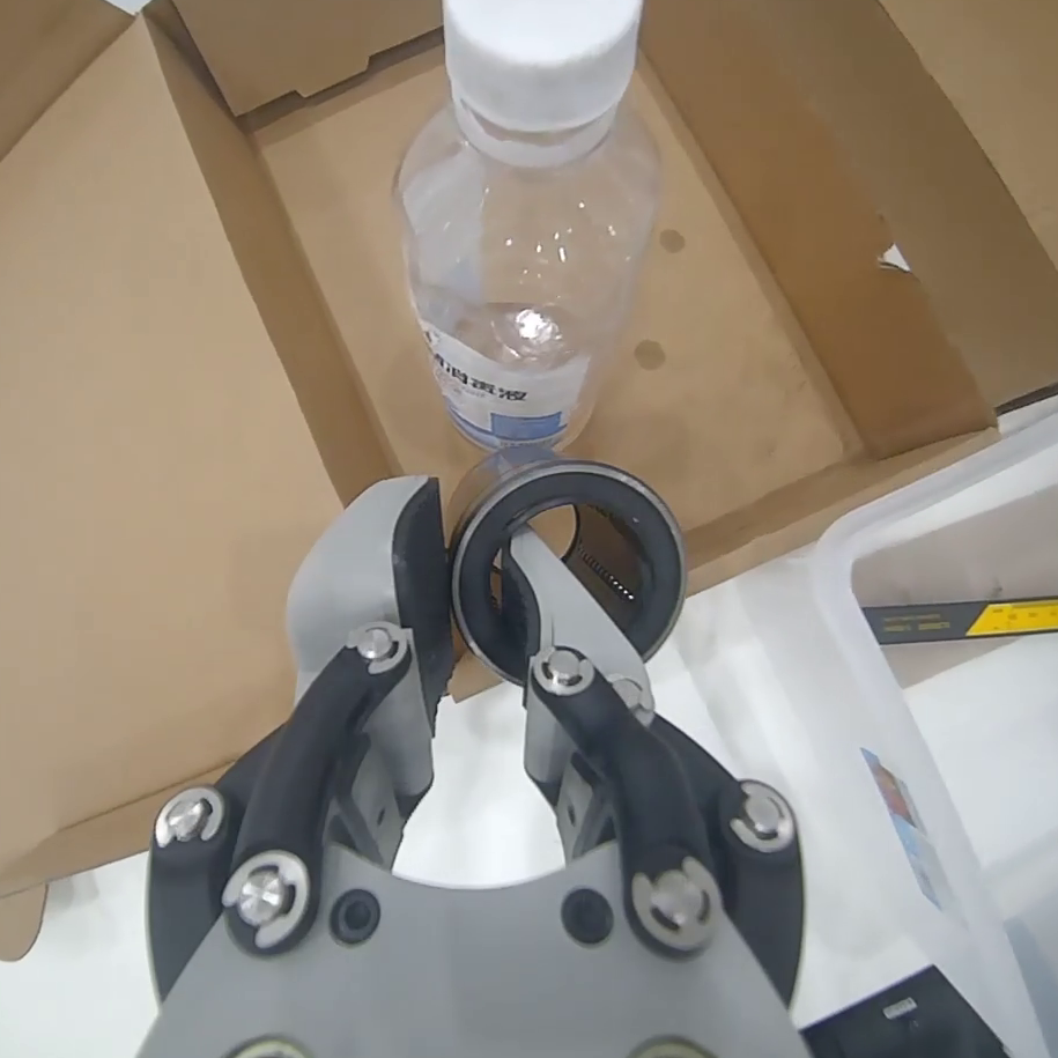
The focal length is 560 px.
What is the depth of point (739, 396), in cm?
24.9
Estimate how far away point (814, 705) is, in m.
0.23
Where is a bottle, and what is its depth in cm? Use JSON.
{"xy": [525, 193], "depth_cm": 10.4}
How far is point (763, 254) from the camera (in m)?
0.25
